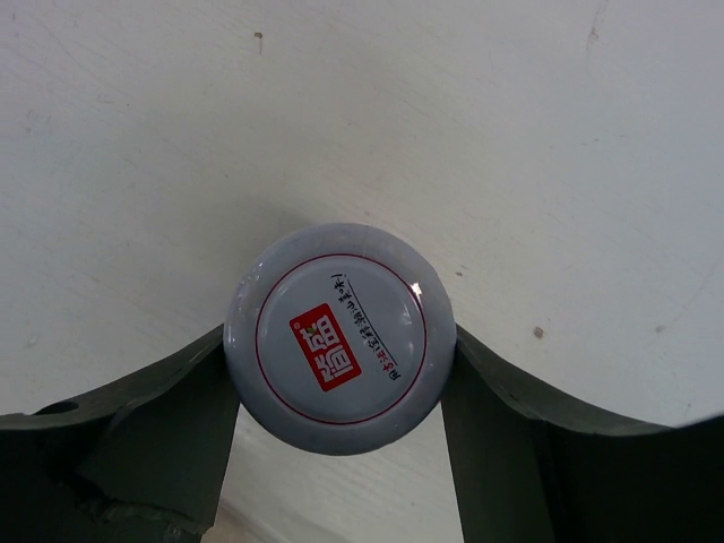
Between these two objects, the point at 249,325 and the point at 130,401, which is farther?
the point at 249,325

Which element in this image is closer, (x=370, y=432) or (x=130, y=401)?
(x=130, y=401)

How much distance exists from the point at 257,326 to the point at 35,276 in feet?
0.528

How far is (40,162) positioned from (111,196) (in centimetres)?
3.5

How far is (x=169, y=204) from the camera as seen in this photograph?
0.214 metres

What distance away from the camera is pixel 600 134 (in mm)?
242

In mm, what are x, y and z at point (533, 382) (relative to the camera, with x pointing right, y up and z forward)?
(35, -22, 91)

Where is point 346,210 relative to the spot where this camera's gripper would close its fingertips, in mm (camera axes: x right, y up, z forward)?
(-2, 51, 77)

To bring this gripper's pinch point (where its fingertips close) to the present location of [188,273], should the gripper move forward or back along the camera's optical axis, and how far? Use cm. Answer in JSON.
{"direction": "forward", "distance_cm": 6.8}

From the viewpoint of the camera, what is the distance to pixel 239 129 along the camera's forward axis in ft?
0.711

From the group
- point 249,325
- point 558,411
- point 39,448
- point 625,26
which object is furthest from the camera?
point 625,26

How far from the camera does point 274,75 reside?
217mm

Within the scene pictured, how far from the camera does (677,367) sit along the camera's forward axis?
0.259 meters

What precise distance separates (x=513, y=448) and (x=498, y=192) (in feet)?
0.605

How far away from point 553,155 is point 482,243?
0.063 meters

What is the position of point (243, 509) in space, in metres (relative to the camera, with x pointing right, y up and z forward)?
(-0.062, -0.120, 0.229)

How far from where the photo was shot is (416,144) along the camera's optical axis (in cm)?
22.9

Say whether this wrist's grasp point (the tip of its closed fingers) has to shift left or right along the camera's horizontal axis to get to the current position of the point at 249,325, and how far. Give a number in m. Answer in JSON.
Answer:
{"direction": "left", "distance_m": 0.023}

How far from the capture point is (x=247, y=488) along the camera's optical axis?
0.749 ft

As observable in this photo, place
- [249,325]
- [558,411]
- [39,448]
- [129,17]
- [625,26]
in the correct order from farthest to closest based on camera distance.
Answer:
[625,26] > [129,17] > [249,325] > [558,411] > [39,448]

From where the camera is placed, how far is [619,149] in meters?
0.245

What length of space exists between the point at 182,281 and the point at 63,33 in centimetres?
12.6

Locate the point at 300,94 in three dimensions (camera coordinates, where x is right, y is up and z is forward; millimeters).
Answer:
(-31, 91, 219)

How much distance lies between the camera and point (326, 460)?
9.18 inches

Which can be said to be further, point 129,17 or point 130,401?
point 129,17

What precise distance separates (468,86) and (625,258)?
130 millimetres

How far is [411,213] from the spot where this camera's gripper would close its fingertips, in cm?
10.1
